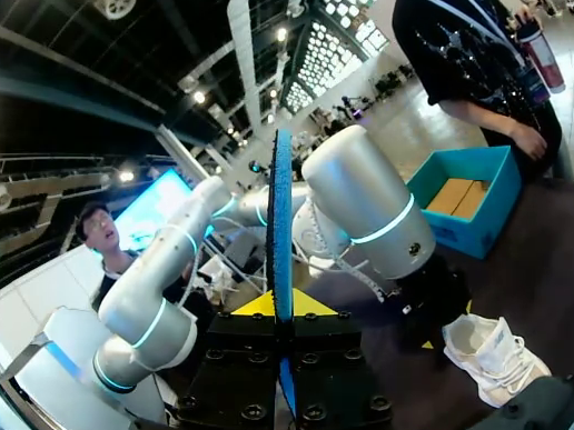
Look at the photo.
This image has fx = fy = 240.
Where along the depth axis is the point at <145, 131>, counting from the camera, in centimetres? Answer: It's roughly 583.4 cm from the lens.
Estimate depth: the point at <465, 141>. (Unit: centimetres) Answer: Its depth is about 214.3 cm.
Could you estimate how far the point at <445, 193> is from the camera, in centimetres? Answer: The camera is 73.6 cm from the point at <445, 193>.
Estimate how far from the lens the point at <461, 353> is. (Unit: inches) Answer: Around 11.7 in.
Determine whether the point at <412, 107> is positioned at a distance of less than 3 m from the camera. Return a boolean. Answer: False
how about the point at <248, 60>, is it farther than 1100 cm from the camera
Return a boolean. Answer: False
